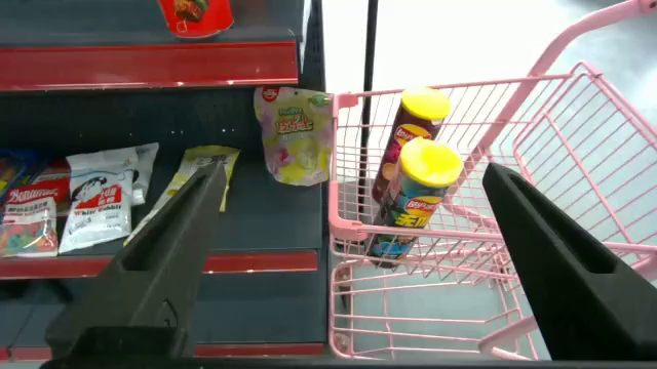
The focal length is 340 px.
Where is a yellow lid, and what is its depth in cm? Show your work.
Position in the image: (432, 164)
Opposite edges: (400, 152), (459, 174)
Apparent size = √((459 - 400)² + (174 - 152)²) = 63 px
Real size ≈ 6.6 cm
Depth = focal length · real size / apparent size = 340 · 6.6 / 63 = 35.6 cm
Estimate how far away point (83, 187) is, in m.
0.709
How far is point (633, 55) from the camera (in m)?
2.268
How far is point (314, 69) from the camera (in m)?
0.666
